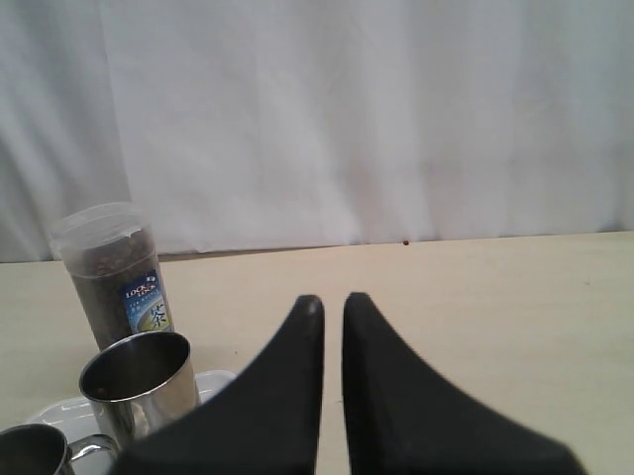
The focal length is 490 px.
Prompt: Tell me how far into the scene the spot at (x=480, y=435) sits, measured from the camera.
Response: 0.059 m

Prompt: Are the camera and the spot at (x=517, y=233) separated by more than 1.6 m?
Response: no

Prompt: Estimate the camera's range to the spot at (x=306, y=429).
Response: 0.060 m

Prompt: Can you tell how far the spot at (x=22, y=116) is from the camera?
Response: 0.715 m

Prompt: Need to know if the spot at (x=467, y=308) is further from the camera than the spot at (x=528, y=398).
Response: yes

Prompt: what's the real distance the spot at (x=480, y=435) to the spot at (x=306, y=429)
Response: 0.021 m

